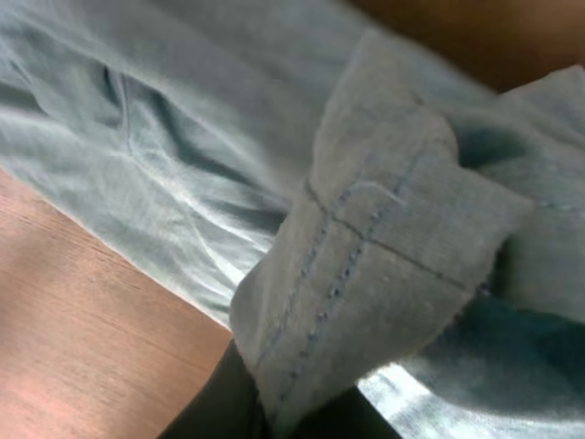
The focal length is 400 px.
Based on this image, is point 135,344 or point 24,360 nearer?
point 135,344

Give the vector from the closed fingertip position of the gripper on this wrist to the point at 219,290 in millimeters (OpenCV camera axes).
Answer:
(-31, -1, 90)

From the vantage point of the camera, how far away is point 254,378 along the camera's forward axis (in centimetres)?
7.2

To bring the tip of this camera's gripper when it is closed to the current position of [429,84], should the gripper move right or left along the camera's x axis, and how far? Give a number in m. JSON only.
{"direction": "right", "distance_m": 0.048}

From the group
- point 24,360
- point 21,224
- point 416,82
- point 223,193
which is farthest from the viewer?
point 24,360

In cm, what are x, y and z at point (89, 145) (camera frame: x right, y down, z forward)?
(-9.4, -3.4, 17.9)

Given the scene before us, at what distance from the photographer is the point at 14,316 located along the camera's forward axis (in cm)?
25.4

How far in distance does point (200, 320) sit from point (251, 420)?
151 mm

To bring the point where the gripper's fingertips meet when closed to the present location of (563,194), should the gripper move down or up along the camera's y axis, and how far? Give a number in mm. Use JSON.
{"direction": "up", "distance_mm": 42}

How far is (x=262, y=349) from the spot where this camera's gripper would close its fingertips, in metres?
0.023

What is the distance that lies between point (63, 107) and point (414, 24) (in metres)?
0.146

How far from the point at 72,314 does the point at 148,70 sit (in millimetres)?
165

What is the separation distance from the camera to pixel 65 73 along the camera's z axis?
16.1 cm

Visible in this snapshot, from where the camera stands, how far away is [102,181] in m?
0.187

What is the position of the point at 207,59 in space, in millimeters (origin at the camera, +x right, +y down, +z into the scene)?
(-31, -59, 143)

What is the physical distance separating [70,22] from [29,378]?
0.246 m

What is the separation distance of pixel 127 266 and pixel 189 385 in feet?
0.258

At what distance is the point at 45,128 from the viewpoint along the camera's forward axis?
18.5cm

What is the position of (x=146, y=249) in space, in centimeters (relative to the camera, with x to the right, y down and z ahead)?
(-7.2, 1.5, 19.4)

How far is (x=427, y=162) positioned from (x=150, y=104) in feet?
0.394

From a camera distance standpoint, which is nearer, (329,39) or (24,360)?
(329,39)

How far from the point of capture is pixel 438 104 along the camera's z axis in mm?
128

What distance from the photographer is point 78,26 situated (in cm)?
14.9

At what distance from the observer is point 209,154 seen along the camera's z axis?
0.525 ft

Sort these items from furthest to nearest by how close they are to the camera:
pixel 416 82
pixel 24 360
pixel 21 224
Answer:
pixel 24 360 → pixel 21 224 → pixel 416 82

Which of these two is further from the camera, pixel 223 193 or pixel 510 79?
pixel 223 193

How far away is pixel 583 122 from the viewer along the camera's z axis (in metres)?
0.123
